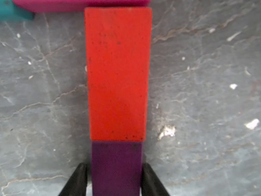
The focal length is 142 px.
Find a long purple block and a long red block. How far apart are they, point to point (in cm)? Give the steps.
Long purple block: at (116, 176), depth ~ 8.0 cm
Long red block: at (116, 73), depth ~ 6.6 cm
Offset across the image ~ 5.3 cm
Depth offset = 8.0 - 6.6 = 1.4 cm
Straight-line distance = sqrt(offset across the image**2 + depth offset**2) = sqrt(5.3**2 + 1.4**2) = 5.5 cm
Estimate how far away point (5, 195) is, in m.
0.104
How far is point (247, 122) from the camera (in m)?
0.087
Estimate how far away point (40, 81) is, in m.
0.084
